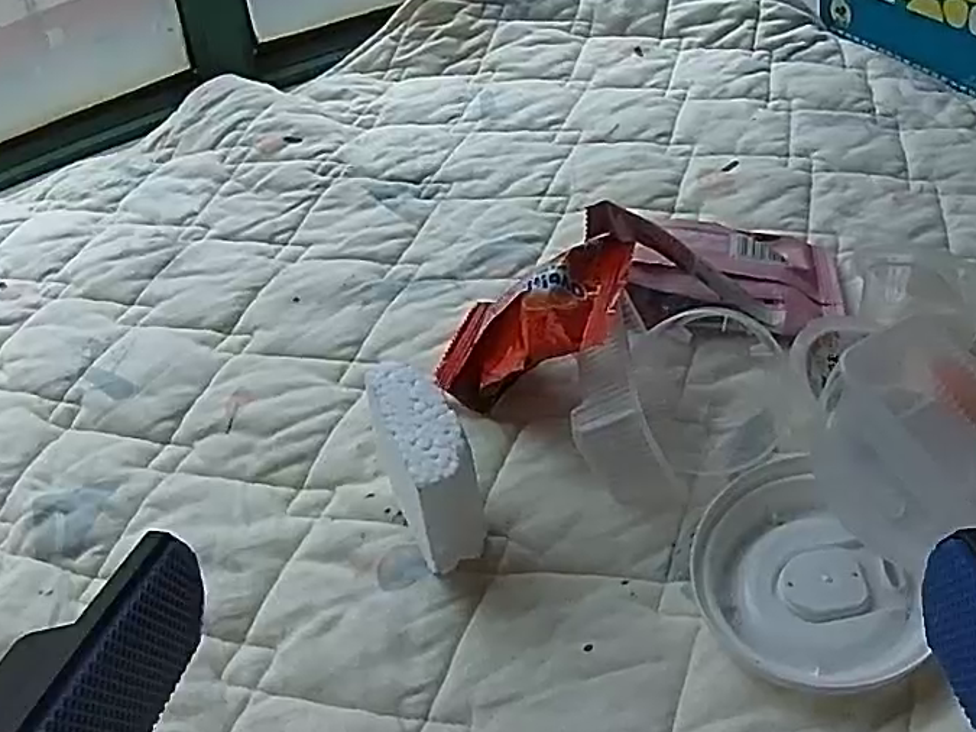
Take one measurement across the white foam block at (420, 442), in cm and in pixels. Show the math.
True size ≈ 7.4 cm
Endpoints: (394, 364), (461, 563)
Apparent size = √((461 − 394)² + (563 − 364)²) = 210 px
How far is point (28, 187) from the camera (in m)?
0.62
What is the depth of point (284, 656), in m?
0.29
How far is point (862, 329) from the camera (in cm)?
35.1
